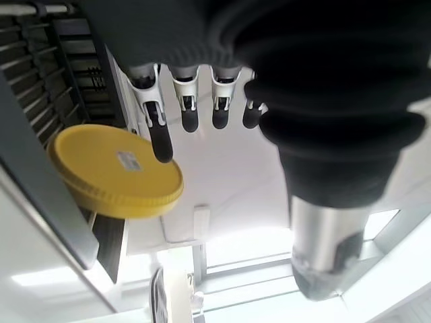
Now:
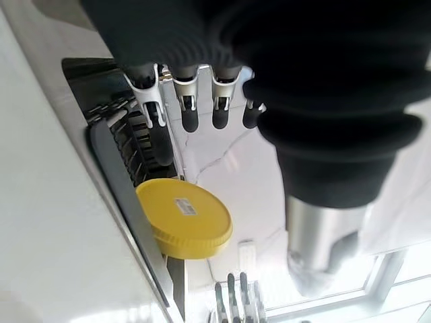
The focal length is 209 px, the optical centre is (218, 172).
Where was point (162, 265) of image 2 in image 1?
[81, 223]
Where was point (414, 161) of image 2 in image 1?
hidden
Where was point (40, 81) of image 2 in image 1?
out of view
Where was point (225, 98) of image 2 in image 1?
on the gripper
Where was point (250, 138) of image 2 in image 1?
hidden
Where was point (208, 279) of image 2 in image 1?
[159, 240]
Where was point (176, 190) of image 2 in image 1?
[120, 142]
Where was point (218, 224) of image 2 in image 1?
[166, 183]
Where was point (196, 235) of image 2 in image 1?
[137, 192]
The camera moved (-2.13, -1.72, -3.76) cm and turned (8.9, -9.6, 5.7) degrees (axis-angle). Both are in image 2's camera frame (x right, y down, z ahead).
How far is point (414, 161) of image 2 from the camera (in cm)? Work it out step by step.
Match in image 1: hidden, so can't triangulate
Depth ≈ 79.0 cm
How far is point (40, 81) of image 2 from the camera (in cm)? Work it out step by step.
Match in image 1: out of view, so can't triangulate
Depth ≈ 11.4 cm
